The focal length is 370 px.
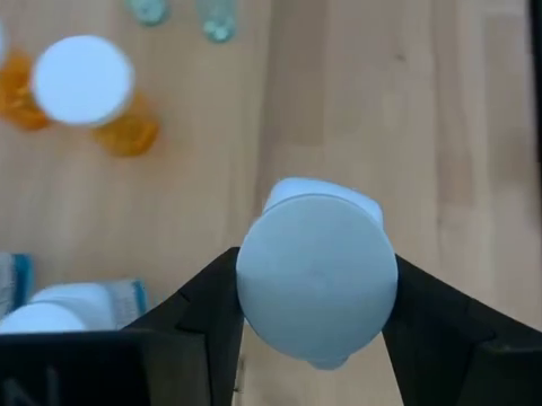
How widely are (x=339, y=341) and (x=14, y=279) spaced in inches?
7.30

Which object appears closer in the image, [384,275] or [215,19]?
[384,275]

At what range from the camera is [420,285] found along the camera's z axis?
0.077 m

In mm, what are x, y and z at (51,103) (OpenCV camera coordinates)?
(-101, -46, 172)

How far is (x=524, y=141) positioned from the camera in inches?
11.96

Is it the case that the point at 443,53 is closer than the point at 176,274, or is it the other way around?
the point at 176,274

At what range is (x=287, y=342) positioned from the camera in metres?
0.087

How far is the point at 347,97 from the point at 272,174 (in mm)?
90

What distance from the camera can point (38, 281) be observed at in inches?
8.62

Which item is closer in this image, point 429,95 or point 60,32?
point 60,32

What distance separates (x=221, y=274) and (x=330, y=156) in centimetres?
22.1

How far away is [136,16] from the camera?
25.1 centimetres

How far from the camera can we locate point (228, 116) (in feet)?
0.798

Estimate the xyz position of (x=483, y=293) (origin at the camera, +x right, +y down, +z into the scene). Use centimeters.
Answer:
(16.8, 7.2, 28.0)

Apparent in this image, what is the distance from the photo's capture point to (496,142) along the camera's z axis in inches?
11.88

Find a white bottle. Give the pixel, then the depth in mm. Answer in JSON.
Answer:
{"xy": [314, 283], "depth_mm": 86}

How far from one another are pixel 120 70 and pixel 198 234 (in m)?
0.102

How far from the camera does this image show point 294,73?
30.1cm
